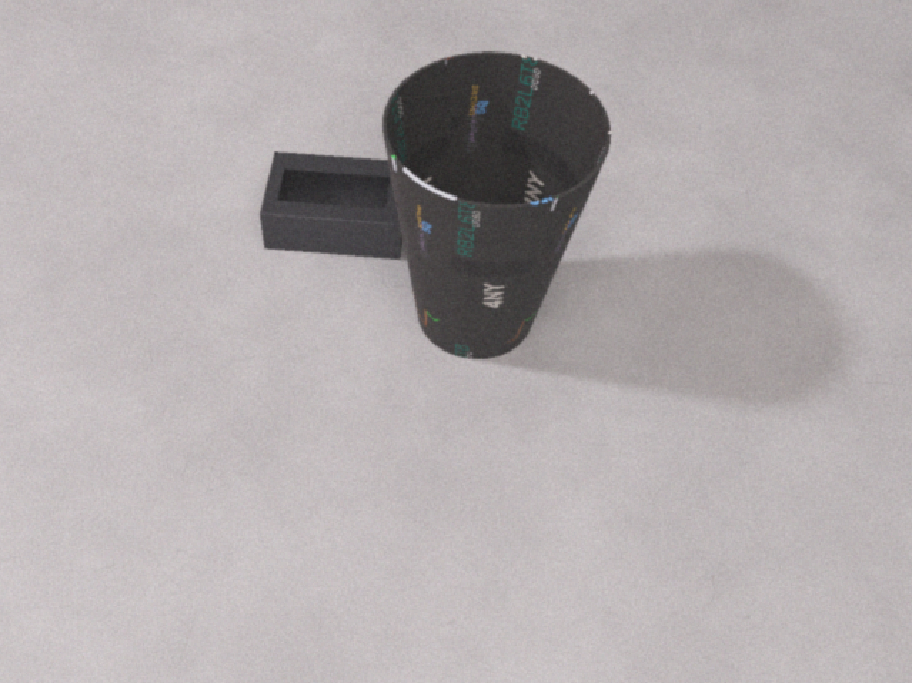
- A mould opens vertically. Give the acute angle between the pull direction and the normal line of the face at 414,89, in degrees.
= 82
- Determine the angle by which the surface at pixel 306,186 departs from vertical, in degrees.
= 0
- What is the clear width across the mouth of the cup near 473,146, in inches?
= 3.3
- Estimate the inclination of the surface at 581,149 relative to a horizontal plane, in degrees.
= 82
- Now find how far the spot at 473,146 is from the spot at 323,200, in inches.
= 4.0
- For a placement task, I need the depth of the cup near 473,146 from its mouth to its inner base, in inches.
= 4.4
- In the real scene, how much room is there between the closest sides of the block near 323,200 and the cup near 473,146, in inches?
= 0.7
